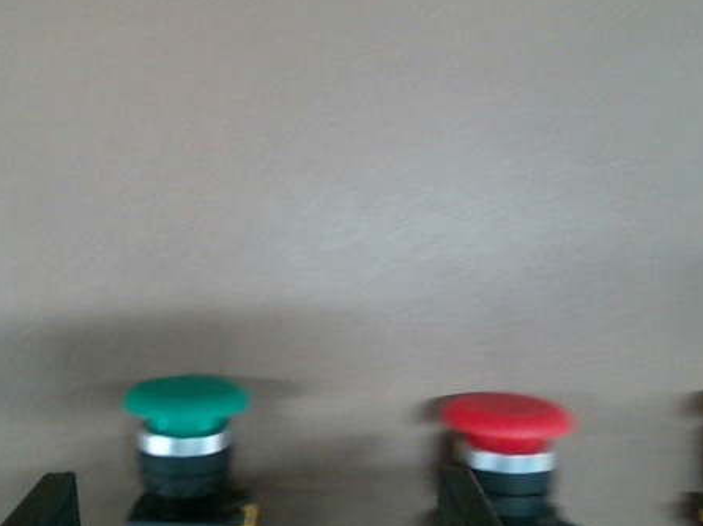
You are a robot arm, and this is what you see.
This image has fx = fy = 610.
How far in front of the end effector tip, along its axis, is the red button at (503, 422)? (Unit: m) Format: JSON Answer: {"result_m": 0.017}
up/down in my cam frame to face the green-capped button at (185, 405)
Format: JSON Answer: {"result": "up"}
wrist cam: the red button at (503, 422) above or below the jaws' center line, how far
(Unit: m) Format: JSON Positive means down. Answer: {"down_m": -0.009}
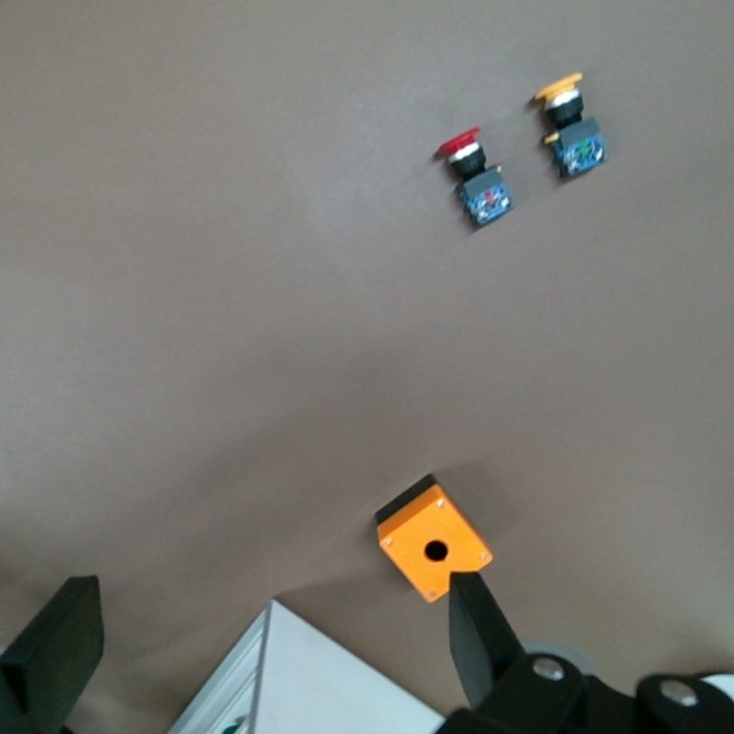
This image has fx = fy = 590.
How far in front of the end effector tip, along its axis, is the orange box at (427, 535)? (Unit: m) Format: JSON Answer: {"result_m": 0.351}
